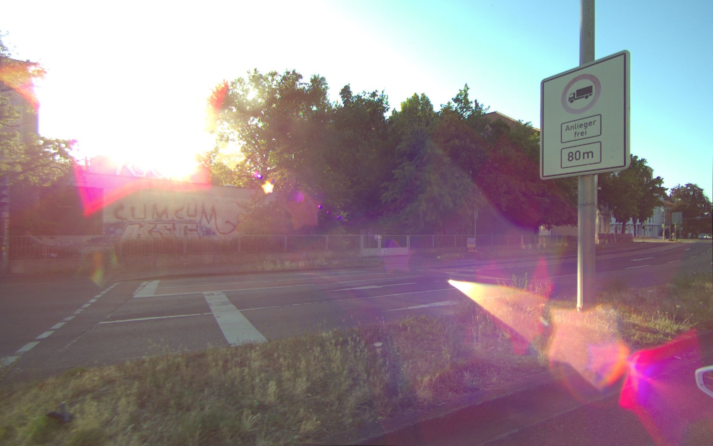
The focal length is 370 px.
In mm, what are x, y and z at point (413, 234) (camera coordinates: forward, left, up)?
(33572, -4938, -790)

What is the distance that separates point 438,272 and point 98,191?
2270 cm

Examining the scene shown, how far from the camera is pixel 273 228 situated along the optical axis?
761 inches

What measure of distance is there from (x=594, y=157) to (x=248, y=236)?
16.6 meters

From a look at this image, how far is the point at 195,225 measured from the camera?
27.7 meters

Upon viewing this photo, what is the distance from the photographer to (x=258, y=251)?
18.5 meters

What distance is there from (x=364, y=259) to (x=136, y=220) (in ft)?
55.8

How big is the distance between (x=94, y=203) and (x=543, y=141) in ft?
87.5

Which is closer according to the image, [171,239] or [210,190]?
[171,239]

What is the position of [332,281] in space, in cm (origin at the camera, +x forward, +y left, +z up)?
(1131, 83, -165)

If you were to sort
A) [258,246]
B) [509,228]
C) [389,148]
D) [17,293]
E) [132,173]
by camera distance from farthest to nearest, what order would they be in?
1. [509,228]
2. [389,148]
3. [132,173]
4. [258,246]
5. [17,293]

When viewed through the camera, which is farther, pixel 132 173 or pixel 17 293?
pixel 132 173

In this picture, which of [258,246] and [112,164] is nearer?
[258,246]

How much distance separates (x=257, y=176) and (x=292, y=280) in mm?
39790

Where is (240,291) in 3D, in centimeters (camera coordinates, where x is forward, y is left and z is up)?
(970, 315, -167)

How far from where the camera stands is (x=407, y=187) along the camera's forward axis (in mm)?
27521

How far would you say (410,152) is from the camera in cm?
3087

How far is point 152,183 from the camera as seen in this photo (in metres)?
25.7

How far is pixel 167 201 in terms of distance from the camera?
2632 centimetres

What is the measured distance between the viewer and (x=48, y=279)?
12.9 m

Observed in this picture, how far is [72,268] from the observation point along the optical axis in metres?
14.5

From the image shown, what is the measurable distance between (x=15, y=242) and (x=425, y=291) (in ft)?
53.6

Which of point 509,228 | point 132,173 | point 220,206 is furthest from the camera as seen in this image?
point 509,228
